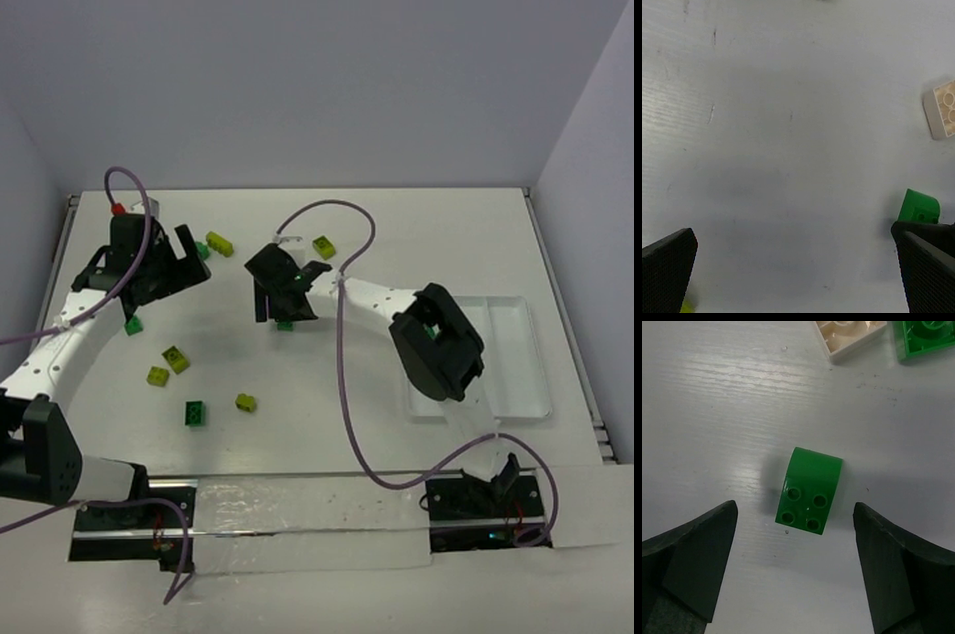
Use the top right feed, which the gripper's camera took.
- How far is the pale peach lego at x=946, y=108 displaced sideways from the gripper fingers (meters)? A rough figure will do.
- 0.13 m to the right
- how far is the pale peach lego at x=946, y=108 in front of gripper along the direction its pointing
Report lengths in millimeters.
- 188 mm
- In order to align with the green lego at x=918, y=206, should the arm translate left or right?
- right
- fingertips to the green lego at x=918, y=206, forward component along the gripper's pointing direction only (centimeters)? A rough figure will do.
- 12 cm
